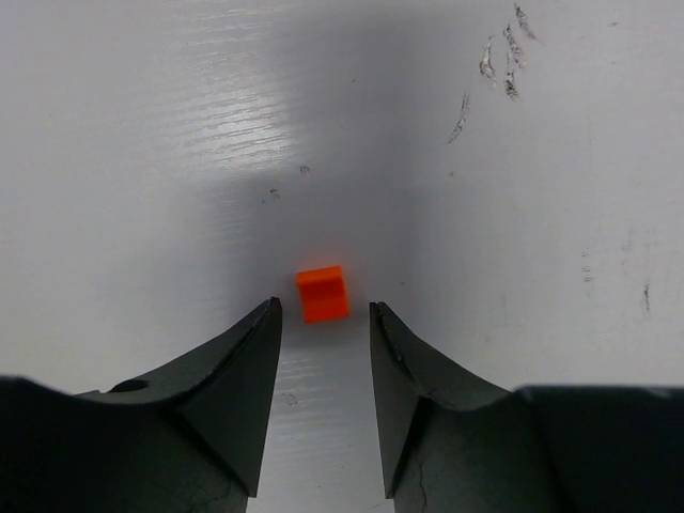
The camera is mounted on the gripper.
Would you say the small orange lego at (322, 294) lies more than 400 millimetres from where the camera is?
Nope
Of pixel (148, 107) and pixel (495, 306), which sits deeper in the scene?
Between pixel (148, 107) and pixel (495, 306), the object deeper in the scene is pixel (495, 306).
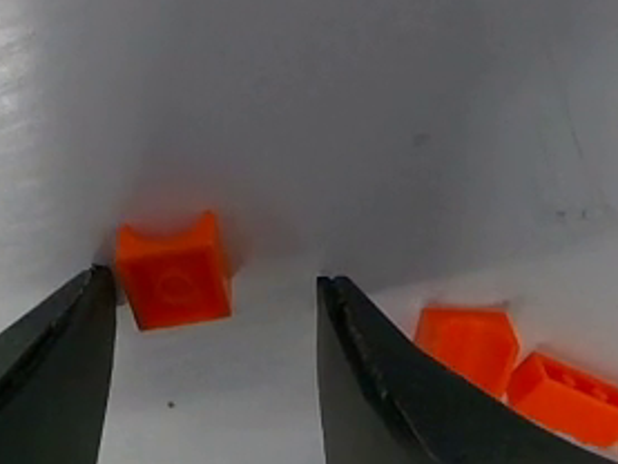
Would you say pixel (108, 168) lies more than 60 millimetres from where the camera is?
Yep
Of pixel (338, 398) and the small orange lego at (172, 271), which sits deeper in the scene?
Between pixel (338, 398) and the small orange lego at (172, 271), the object deeper in the scene is the small orange lego at (172, 271).
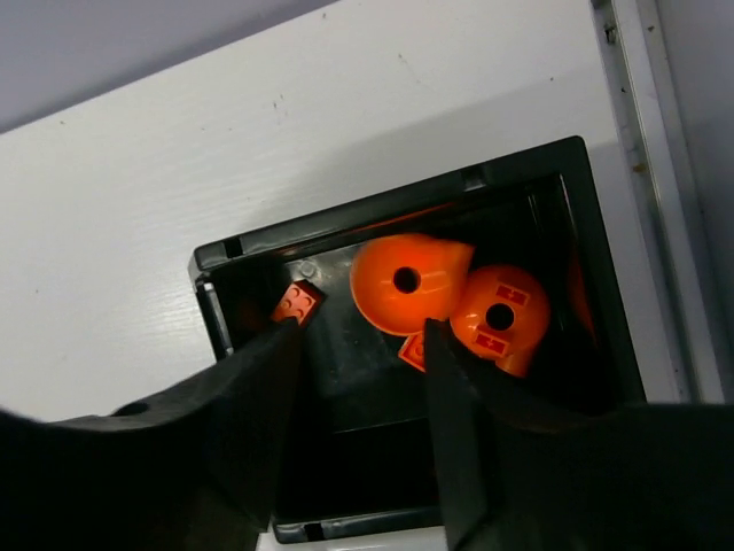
Would you say the black bin at (391, 208) lies more than 100 millimetres from where the camera is?
Yep
Of pixel (623, 441) and pixel (654, 312), which sits deeper in the scene?
Between pixel (623, 441) and pixel (654, 312), the object deeper in the scene is pixel (654, 312).
